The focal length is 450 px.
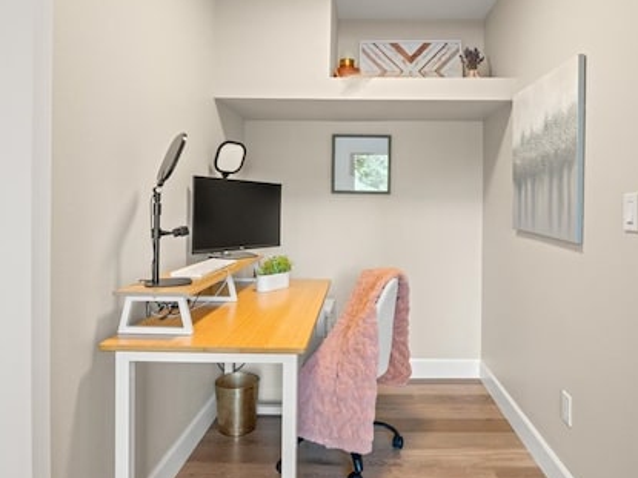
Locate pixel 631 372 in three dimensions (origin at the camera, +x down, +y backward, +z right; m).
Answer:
(0.41, -1.35, 0.97)

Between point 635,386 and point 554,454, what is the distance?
2.50 feet

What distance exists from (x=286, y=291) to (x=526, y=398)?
1345mm

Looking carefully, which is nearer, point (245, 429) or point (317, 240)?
point (245, 429)

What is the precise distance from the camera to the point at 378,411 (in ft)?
8.93

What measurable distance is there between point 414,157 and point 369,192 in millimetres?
395

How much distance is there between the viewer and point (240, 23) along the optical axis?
2495mm

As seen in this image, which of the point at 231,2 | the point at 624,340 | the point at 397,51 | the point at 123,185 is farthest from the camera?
the point at 397,51

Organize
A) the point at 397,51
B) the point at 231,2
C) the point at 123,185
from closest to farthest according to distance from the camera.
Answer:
the point at 123,185
the point at 231,2
the point at 397,51

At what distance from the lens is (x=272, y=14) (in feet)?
8.10

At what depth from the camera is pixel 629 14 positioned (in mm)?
1293

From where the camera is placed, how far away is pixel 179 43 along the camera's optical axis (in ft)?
6.72

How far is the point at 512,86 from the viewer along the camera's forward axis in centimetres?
235

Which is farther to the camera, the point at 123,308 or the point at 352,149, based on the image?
the point at 352,149

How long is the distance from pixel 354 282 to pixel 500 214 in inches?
42.3

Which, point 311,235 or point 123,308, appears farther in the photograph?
point 311,235

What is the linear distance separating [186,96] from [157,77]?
0.97ft

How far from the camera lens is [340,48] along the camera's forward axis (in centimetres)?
307

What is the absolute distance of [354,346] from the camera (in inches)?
73.5

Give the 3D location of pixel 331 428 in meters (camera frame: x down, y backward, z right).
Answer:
(0.76, -1.90, 0.06)

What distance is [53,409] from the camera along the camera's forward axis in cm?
134

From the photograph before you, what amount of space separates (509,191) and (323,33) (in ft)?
4.46

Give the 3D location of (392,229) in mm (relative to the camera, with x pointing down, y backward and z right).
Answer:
(-69, -3123, 523)
